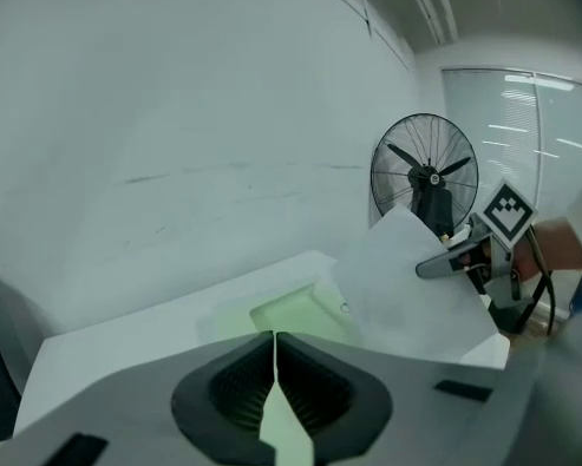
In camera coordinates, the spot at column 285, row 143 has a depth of 575 millimeters.
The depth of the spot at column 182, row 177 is 395 millimeters.
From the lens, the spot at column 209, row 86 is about 376 millimeters away.
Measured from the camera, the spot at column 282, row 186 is 608 millimeters away.
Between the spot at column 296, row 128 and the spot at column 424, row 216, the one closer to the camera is the spot at column 296, row 128.
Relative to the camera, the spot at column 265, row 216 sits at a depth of 588 millimeters.
